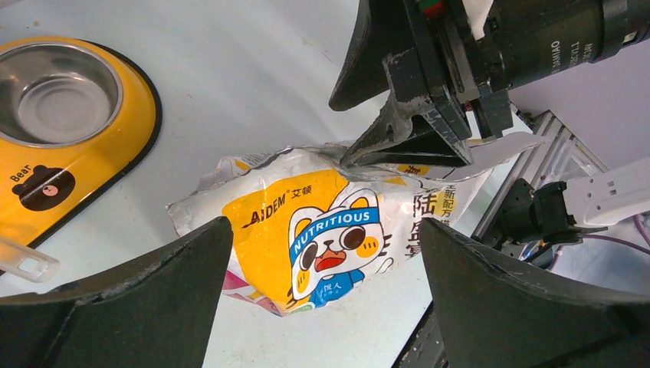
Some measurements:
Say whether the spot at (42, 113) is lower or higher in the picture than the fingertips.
Higher
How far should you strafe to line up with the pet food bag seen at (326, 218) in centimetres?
0.2 centimeters right
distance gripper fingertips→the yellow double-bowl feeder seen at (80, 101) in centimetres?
Approx. 43.5 centimeters
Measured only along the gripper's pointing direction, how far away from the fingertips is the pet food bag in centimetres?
Approx. 6.8 centimeters
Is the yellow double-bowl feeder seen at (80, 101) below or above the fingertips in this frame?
Above
